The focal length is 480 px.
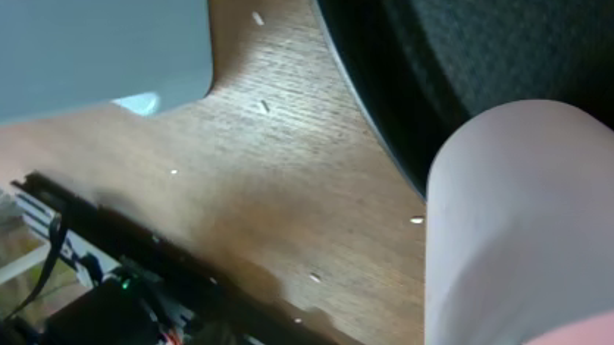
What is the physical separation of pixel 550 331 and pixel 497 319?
10 mm

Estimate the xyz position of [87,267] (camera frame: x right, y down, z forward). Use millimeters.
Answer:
(-178, 78, 404)

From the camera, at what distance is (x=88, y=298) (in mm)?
342

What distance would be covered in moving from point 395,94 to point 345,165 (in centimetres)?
5.5

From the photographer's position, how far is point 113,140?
1.135ft

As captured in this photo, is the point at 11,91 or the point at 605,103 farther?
the point at 11,91

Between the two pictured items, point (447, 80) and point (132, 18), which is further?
point (132, 18)

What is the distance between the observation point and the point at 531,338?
0.218ft

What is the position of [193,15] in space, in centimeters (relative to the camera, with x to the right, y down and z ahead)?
(-5.2, -7.2, 22.3)

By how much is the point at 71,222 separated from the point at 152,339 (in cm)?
13.4

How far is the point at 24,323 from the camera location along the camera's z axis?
1.049 feet

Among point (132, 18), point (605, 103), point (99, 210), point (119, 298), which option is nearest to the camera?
point (605, 103)

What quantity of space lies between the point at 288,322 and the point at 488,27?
0.227 meters

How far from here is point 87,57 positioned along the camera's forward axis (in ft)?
0.642

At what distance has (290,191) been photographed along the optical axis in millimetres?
251

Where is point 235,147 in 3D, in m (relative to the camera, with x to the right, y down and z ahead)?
(-0.038, -0.013, 0.263)

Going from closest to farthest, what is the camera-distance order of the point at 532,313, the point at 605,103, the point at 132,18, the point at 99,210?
the point at 532,313 < the point at 605,103 < the point at 132,18 < the point at 99,210

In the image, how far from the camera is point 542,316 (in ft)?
0.222

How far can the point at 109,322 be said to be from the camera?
13.06 inches

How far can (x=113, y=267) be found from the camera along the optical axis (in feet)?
1.251

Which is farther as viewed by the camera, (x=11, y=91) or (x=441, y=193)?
(x=11, y=91)

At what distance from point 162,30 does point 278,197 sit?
10.0 centimetres
